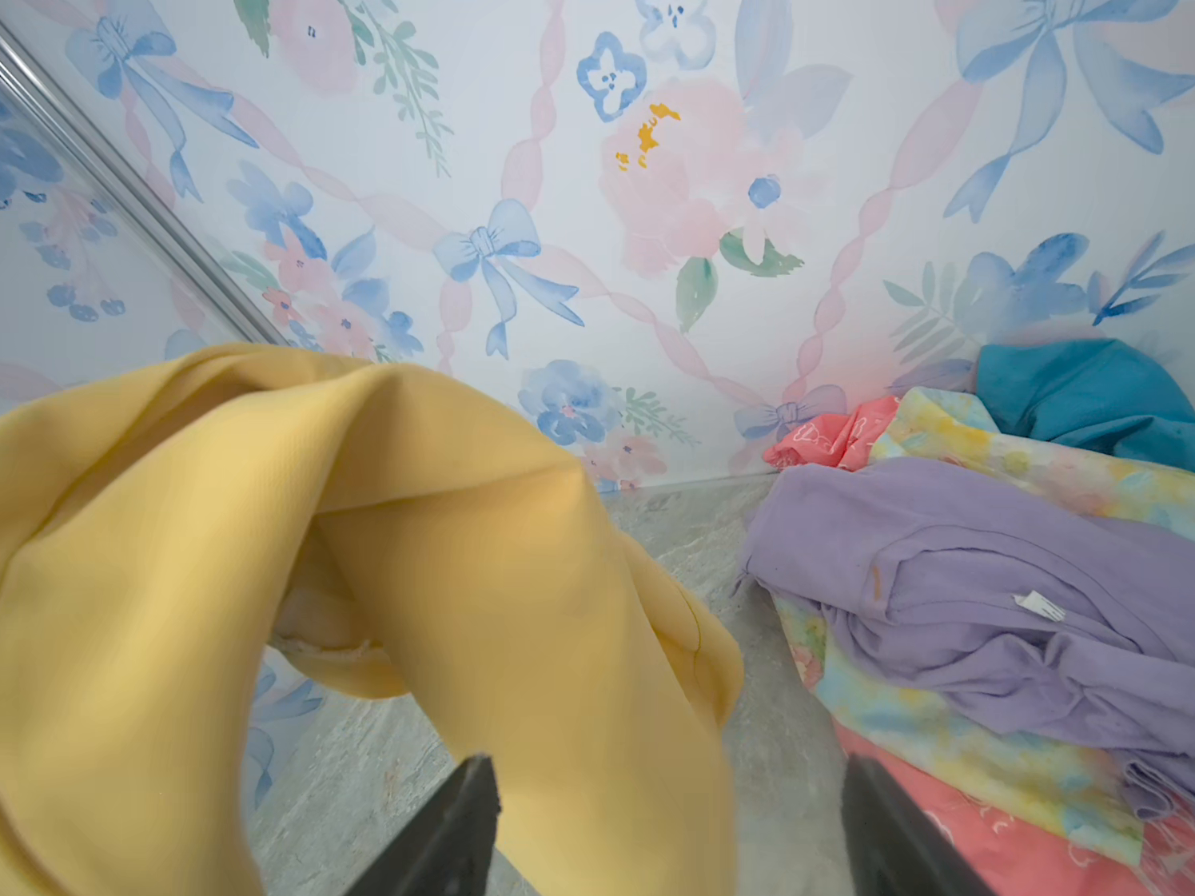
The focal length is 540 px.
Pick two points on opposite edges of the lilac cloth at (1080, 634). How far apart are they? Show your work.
Physical size: about 18.0 cm
Endpoints: (1030, 731), (1139, 524)
Size in the image = sqrt((1139 - 1030)^2 + (731 - 524)^2) = 234 px
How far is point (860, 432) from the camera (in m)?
0.614
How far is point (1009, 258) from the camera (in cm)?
51.0
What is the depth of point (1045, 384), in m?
0.553
